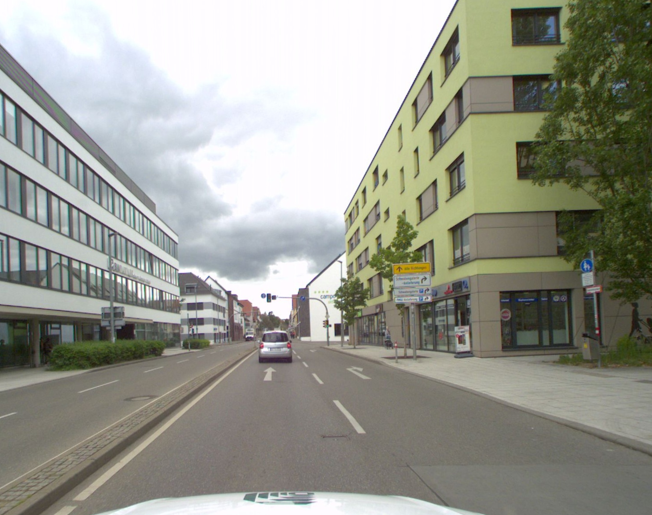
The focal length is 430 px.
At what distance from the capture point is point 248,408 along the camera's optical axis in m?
8.12

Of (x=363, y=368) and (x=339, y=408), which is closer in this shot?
(x=339, y=408)

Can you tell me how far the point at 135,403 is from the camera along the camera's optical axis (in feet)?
28.8

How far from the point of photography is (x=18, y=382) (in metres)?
14.9

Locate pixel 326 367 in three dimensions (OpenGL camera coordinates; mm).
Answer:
(-23, -4803, -18711)

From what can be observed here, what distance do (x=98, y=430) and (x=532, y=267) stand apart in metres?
18.3

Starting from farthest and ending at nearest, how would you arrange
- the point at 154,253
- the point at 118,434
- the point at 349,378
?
1. the point at 154,253
2. the point at 349,378
3. the point at 118,434

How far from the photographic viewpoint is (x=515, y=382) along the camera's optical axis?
12.2 metres

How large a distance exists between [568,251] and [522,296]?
4.44 metres

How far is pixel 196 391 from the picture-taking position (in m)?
10.1

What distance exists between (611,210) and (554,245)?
6.03 m

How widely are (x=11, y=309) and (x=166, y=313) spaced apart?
33269 millimetres

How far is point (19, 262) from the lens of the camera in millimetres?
21716

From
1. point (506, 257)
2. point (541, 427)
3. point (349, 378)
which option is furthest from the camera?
point (506, 257)

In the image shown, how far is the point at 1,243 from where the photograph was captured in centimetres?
2184

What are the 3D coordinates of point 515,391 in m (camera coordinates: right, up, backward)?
(4.37, -3.14, -10.38)

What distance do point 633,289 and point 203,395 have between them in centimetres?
1482

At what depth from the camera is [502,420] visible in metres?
7.34

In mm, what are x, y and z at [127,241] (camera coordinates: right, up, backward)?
(-18448, 1511, -38723)

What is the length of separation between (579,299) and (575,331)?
136 centimetres

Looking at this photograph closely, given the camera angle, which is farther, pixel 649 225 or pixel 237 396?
pixel 649 225

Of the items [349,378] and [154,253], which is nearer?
[349,378]

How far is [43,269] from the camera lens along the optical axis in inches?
955
